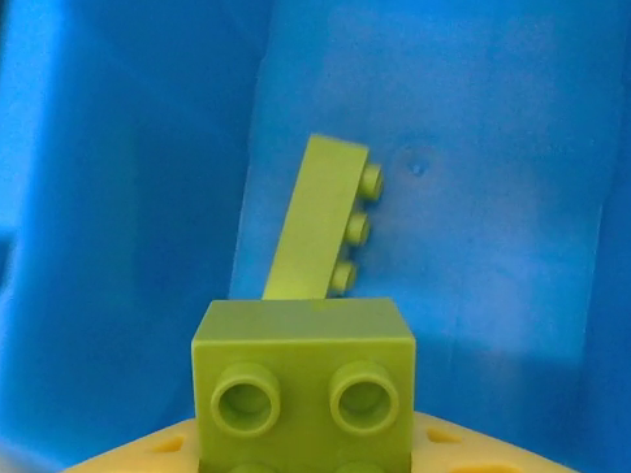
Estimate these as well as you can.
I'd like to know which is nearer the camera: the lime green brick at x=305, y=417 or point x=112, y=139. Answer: Looks like the lime green brick at x=305, y=417.
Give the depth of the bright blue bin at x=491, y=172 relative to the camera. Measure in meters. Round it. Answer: The bright blue bin at x=491, y=172 sits about 0.18 meters away.
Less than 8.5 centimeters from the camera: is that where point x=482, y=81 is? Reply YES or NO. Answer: NO
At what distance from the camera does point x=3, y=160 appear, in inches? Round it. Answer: Maybe 3 inches.
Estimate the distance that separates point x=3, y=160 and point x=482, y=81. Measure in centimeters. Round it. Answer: Just about 15 centimeters.
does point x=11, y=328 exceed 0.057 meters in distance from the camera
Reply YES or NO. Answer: YES
